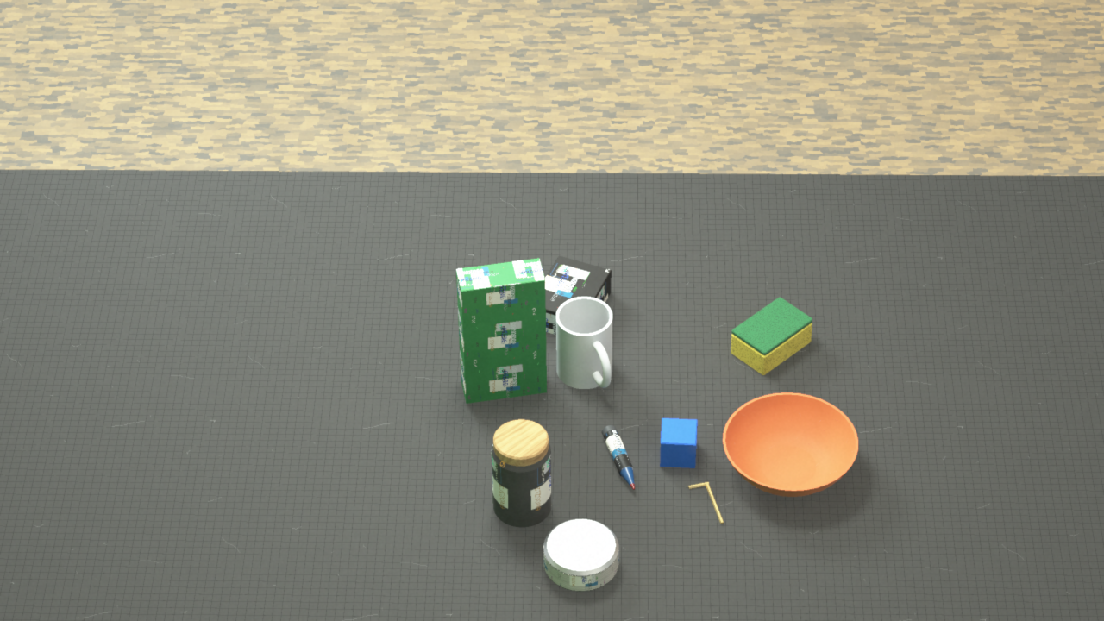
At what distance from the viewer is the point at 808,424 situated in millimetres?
3278

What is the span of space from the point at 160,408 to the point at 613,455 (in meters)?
0.552

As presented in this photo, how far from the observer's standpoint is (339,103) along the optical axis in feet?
16.799

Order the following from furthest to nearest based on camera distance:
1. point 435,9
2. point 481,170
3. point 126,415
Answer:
point 435,9
point 481,170
point 126,415

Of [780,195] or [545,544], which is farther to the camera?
[780,195]

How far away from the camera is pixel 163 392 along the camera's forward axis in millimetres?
3352

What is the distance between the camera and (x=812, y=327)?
338.7 centimetres

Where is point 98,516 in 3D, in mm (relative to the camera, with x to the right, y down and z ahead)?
(-525, 238, 3208)

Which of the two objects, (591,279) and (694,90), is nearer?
(591,279)

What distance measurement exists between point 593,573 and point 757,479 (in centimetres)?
25.4

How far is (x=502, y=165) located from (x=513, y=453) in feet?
6.315

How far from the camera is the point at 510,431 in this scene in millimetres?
3135

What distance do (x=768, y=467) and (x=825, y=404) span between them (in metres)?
0.102

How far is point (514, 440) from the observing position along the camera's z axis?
312.6 cm

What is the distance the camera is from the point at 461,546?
316.9cm

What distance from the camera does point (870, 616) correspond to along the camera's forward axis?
3088mm

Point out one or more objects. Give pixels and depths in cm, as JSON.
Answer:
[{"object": "hex key", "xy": [711, 498], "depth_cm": 321.4}, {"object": "cube", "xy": [678, 442], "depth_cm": 322.6}]

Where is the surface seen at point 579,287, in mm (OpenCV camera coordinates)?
(34, -28, 3422)
